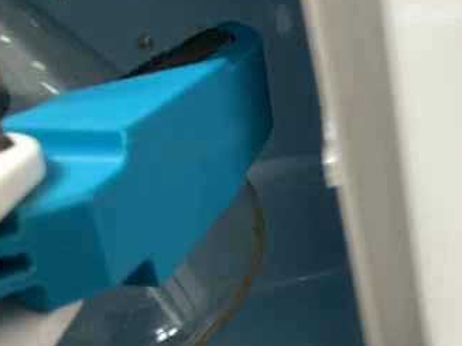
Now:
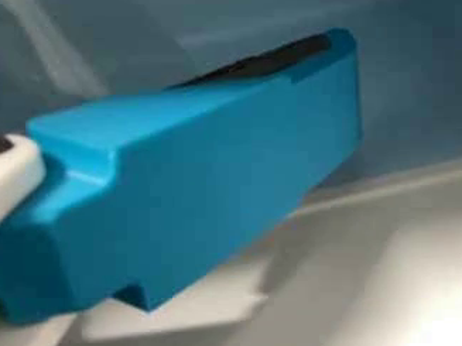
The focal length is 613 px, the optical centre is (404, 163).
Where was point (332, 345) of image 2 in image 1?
out of view
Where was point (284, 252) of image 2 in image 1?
out of view
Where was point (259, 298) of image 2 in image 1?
out of view
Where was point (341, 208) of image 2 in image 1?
out of view
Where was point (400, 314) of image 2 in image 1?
out of view
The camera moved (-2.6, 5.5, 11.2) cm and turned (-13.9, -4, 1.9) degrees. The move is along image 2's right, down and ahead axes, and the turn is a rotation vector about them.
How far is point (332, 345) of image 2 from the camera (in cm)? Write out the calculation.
In image 1: out of view, so can't triangulate
Depth by eye ≈ 14.2 cm
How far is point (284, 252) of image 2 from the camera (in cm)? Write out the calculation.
In image 1: out of view, so can't triangulate
Depth by eye ≈ 16.9 cm
